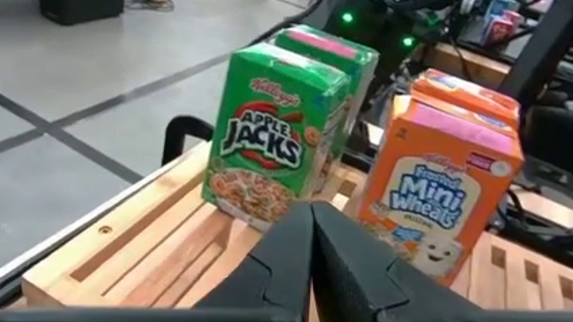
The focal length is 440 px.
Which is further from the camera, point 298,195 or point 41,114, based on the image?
point 41,114

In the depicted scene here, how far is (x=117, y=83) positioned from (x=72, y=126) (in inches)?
21.38

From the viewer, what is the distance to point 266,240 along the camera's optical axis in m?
0.082

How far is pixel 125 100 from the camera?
7.818 feet

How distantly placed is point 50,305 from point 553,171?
199.3 cm

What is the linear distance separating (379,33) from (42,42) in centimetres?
292.2

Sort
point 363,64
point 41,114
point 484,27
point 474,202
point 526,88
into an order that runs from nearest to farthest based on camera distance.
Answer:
point 474,202
point 363,64
point 526,88
point 484,27
point 41,114

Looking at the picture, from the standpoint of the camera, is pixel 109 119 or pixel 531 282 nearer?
pixel 531 282

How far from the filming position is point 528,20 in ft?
5.401

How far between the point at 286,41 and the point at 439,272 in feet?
0.647

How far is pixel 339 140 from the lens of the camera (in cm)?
35.6

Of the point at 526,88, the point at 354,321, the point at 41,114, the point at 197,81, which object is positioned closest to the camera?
the point at 354,321

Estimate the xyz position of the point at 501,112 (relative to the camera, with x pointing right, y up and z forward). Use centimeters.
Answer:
(13.9, 3.1, 28.5)

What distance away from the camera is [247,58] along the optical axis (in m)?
0.274

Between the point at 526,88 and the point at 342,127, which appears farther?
the point at 526,88

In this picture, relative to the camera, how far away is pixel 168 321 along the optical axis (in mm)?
35

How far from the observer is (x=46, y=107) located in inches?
84.68

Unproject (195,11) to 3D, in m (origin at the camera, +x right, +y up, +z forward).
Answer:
(-0.832, 1.369, 3.930)

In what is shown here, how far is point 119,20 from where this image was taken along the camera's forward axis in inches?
132.57

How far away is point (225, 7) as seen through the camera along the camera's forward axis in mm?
4202

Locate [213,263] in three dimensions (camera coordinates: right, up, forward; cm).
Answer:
(-4.9, -6.8, 29.5)

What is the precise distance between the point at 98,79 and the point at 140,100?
0.333m

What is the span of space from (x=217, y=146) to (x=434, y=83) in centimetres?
15.6
